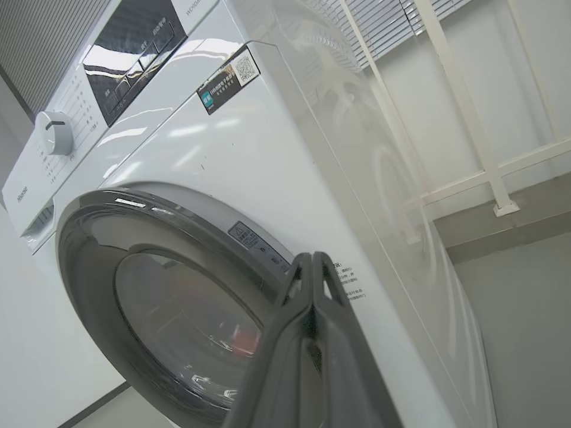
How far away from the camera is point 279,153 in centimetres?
24.7

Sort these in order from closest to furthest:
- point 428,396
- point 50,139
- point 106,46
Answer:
1. point 428,396
2. point 106,46
3. point 50,139

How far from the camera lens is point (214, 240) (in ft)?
0.883

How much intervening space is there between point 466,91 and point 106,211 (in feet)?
3.379

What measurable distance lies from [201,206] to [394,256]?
0.201m

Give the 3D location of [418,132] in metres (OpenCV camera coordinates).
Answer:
(0.469, -0.288, 1.001)

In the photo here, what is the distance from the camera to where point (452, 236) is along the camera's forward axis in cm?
98.0

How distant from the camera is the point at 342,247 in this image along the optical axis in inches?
9.46

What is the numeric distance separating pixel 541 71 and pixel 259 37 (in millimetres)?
1014

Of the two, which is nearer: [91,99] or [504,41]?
[91,99]

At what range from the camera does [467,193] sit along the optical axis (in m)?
1.009

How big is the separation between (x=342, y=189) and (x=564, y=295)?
758 millimetres

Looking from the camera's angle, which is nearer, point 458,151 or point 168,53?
point 168,53

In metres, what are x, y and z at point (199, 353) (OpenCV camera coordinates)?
(-0.157, 0.257, 0.543)

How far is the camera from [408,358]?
25.3 cm

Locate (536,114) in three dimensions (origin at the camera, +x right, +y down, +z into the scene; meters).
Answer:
(0.792, -0.315, 0.856)

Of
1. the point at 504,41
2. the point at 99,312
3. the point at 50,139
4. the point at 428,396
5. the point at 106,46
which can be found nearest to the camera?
the point at 428,396

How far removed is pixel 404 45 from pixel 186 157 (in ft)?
3.040

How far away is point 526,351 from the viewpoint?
59.0 cm

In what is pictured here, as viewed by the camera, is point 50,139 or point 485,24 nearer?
point 50,139

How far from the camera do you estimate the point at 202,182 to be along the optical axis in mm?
299

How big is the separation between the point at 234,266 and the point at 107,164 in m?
0.222

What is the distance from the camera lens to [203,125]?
0.280m
